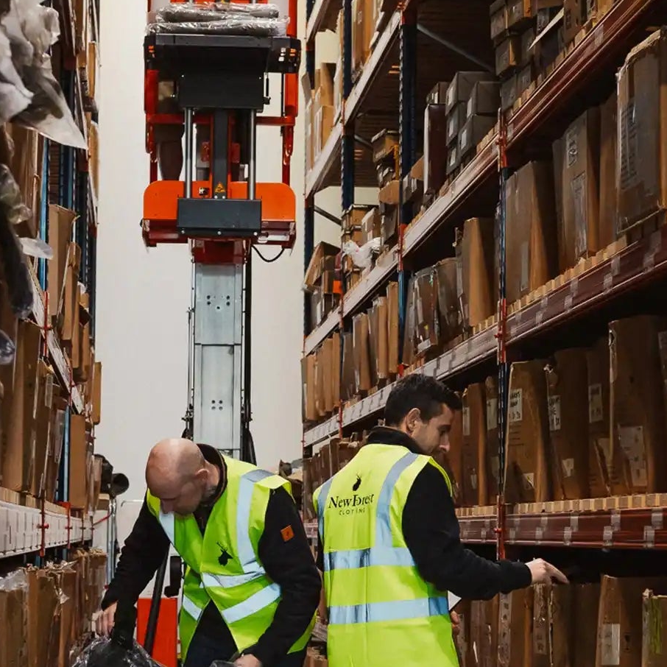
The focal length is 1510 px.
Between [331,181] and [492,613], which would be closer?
[492,613]

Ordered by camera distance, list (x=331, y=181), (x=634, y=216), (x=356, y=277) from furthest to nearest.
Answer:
(x=331, y=181) → (x=356, y=277) → (x=634, y=216)

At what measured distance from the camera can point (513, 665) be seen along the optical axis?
5600 mm

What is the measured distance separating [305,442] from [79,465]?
169 inches

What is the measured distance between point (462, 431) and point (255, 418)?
8.11 m

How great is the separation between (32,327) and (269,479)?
152cm

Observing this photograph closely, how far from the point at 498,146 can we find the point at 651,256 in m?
1.86

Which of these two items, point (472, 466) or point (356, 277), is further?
point (356, 277)

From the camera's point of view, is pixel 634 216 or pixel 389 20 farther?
pixel 389 20

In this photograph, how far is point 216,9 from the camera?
321 inches

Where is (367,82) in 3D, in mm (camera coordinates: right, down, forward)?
(215, -1574, 9446)

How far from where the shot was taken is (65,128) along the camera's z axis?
2.78 meters

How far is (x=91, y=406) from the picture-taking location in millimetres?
11273

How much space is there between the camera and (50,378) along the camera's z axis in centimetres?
548

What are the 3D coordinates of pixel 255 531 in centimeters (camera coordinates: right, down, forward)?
(-30, 76, 581)

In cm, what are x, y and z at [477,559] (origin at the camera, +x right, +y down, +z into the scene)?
(47, 73, 490)

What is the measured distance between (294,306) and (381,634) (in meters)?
10.2

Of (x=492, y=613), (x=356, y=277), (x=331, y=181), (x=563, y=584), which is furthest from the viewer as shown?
(x=331, y=181)

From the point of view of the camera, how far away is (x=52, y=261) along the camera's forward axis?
20.4ft

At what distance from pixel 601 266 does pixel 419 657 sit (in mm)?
1378

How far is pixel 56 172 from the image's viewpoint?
8.93 meters

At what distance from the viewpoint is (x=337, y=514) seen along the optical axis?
5206 mm

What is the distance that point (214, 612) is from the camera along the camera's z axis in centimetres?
607
